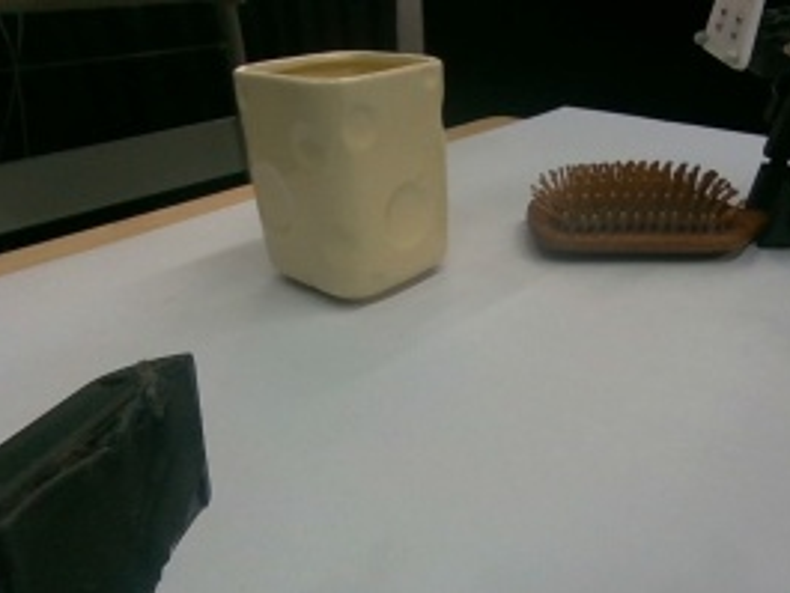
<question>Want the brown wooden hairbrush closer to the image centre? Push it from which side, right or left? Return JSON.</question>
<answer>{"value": "right"}</answer>
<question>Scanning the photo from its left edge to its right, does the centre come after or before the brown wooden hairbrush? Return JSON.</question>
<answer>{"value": "before"}</answer>
